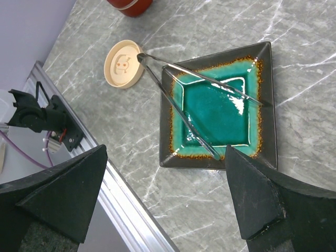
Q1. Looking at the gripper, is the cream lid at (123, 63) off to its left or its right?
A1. left

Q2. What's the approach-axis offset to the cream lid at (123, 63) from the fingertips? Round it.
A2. ~36 cm

